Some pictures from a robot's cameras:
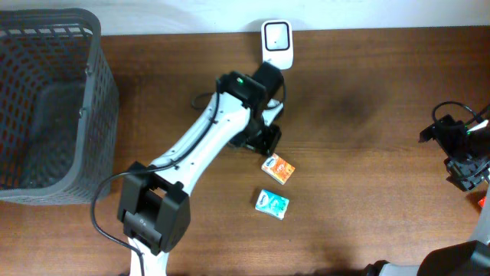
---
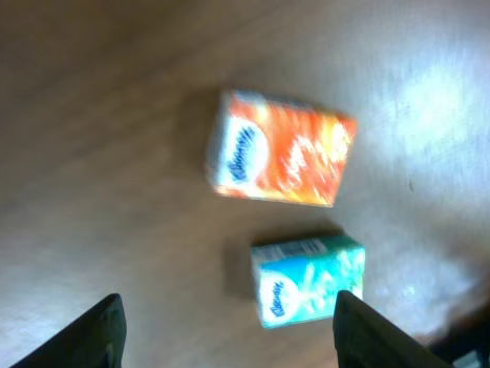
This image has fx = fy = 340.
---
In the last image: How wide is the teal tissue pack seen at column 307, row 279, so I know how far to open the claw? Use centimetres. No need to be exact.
8
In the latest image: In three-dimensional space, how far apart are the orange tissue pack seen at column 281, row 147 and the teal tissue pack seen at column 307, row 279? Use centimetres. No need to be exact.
9
